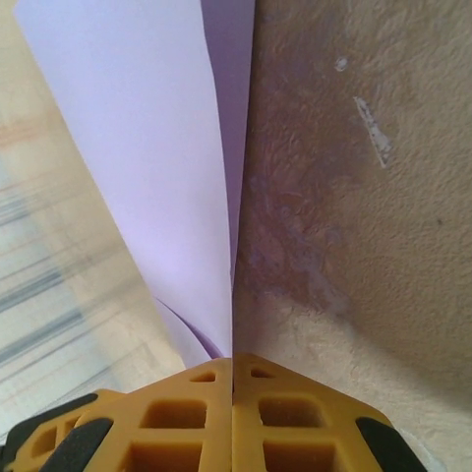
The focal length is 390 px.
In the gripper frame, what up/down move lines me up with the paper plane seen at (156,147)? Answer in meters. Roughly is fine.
up: 0.04
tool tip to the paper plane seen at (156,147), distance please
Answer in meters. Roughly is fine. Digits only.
0.07
